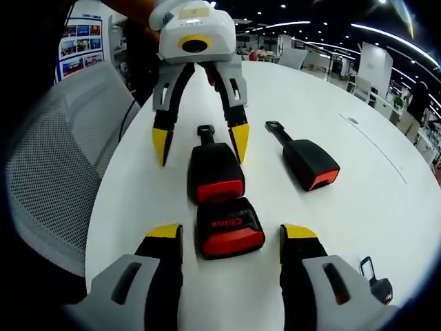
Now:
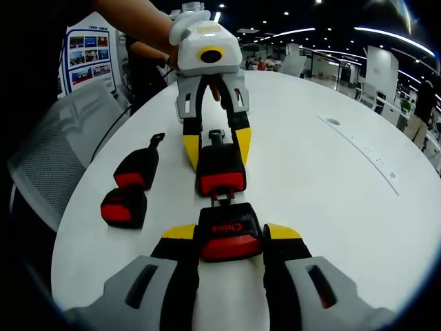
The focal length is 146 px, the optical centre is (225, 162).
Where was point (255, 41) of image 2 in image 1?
[247, 32]
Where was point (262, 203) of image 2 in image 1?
[341, 193]
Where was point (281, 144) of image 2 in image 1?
[329, 142]
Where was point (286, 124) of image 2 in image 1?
[321, 122]
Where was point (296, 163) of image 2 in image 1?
[346, 160]
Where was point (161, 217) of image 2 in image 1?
[276, 224]
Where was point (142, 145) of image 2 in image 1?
[187, 138]
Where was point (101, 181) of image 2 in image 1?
[146, 191]
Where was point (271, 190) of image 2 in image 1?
[342, 183]
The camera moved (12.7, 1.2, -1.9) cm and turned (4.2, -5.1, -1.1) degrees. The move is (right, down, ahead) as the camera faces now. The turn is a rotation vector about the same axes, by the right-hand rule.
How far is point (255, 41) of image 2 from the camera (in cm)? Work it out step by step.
In image 1: (247, 32)
Lens distortion: too large to triangulate
Estimated depth ≈ 460.9 cm
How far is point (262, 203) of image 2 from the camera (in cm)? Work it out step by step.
In image 1: (341, 193)
Lens distortion: too large to triangulate
Estimated depth ≈ 14.6 cm
